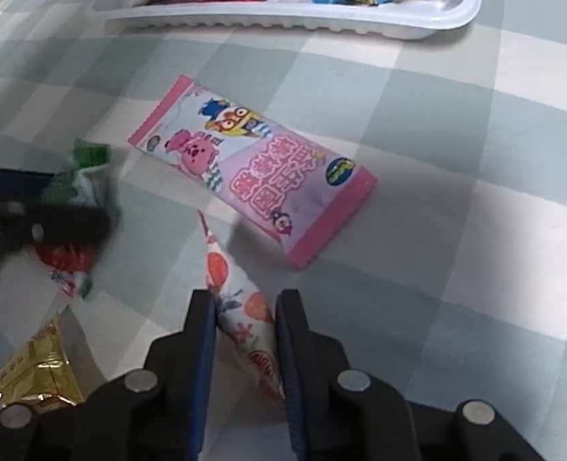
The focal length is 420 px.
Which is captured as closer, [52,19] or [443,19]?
[443,19]

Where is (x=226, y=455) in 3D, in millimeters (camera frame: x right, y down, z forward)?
(-19, 83, 136)

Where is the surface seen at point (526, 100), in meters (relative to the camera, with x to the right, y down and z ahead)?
(0.119, -0.060, 0.169)

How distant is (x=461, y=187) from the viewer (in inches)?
6.31

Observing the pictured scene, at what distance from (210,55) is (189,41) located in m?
0.026

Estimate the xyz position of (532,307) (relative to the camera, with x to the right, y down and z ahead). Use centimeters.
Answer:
(9.3, 3.0, 13.3)

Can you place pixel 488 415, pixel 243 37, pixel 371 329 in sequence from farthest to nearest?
pixel 243 37 → pixel 371 329 → pixel 488 415

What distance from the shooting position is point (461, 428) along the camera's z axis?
0.067 metres

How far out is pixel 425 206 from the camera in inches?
6.33

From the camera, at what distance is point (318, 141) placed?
187 mm

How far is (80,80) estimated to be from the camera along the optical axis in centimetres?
26.1

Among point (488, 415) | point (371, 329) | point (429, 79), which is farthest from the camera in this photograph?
point (429, 79)

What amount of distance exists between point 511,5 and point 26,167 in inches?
12.85

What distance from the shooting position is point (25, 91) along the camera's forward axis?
0.279 meters

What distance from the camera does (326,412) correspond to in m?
0.076

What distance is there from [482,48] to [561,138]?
66mm

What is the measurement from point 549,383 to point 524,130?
10.9cm

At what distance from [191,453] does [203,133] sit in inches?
5.79

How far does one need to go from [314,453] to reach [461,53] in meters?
0.199

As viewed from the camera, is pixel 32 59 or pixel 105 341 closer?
pixel 105 341

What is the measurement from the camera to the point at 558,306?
0.130 meters

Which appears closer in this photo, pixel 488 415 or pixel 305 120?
pixel 488 415

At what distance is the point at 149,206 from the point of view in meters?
0.193
